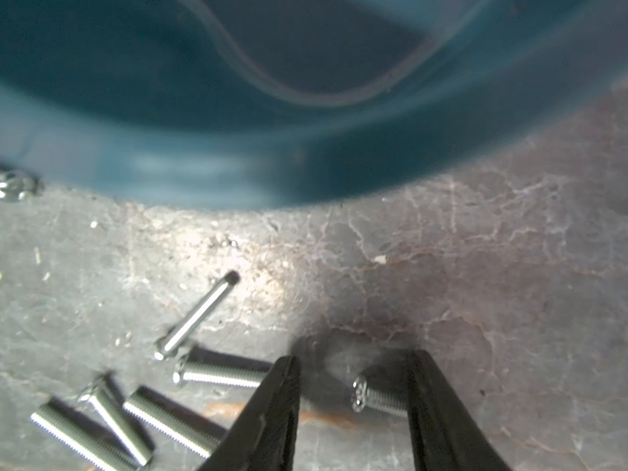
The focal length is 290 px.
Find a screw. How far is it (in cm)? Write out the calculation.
Pixel: (167, 346)
Opposite edges: (155, 358), (239, 276)
Size in the image = √((239 - 155)² + (358 - 276)²) = 117 px
Real size ≈ 3.6 cm
Distance from the camera = focal length × real size / size in the image = 290 × 3.6 / 117 = 8.9 cm
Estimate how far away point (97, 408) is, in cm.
10.2
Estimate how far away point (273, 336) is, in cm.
10.1
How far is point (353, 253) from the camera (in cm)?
9.5
